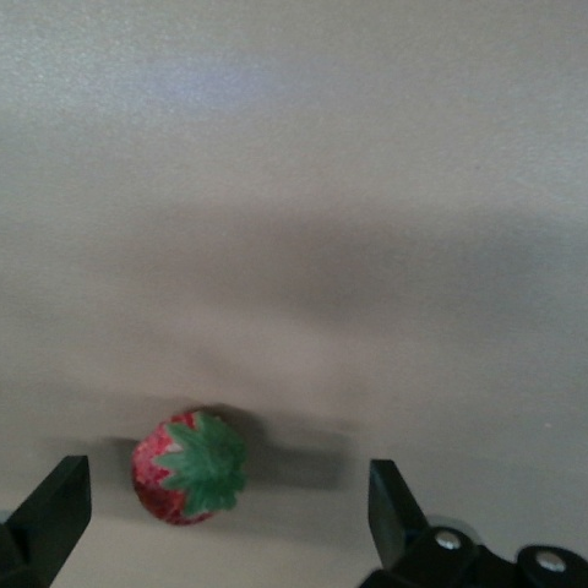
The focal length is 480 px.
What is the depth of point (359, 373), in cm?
15.1
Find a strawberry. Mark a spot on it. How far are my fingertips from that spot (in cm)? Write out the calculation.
Where the fingertips would meet: at (234, 468), depth ≈ 16.4 cm
Strawberry: at (186, 474), depth ≈ 13.4 cm
Ahead = object depth - fingertip depth = 13.4 - 16.4 = -3.0 cm
Right of the fingertips ≈ -1.1 cm
Down from the fingertips ≈ -0.9 cm
Straight-line distance = √(ahead² + right² + down²) = √((-3.0)² + (-1.1)² + (-0.9)²) = 3.3 cm
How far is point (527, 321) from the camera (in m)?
0.145
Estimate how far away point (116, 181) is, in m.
0.137
